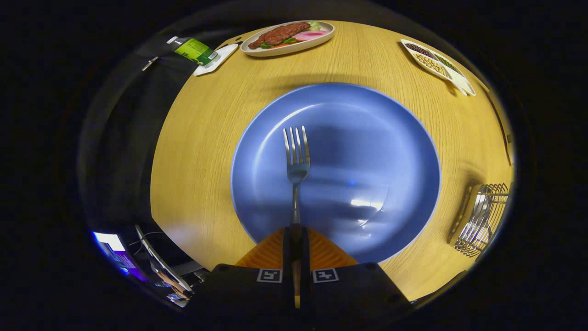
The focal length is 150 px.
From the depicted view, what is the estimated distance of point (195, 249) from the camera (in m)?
0.20

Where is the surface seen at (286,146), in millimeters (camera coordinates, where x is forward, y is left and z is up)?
(151, 11, 29)

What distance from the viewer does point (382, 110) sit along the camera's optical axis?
12.2 cm

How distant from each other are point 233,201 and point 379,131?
0.542ft

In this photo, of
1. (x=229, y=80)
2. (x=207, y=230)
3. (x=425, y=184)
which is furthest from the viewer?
(x=229, y=80)

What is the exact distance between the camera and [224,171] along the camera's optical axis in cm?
18.1

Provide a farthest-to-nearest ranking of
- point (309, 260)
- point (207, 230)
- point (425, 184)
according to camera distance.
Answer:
point (207, 230) → point (425, 184) → point (309, 260)

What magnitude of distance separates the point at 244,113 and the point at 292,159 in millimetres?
109

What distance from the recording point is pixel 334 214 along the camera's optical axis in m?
0.13

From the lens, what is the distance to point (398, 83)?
0.423ft

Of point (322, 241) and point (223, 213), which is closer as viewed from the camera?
point (322, 241)

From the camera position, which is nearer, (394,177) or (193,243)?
(394,177)

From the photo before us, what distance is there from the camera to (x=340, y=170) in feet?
0.45

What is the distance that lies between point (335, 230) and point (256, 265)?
84 millimetres

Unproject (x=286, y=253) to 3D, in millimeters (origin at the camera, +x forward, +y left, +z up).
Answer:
(90, 8, -64)

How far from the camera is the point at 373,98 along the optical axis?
11.9 cm

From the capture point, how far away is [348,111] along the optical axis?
0.14 m

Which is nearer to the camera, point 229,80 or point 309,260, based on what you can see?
point 309,260

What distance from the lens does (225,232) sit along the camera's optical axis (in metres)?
0.17

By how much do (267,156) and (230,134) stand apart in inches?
3.01

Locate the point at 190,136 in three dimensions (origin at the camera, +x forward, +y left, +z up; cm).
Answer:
(21.8, 19.6, 7.3)

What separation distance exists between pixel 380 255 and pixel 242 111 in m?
0.26

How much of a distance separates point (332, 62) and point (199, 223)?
1.147 ft
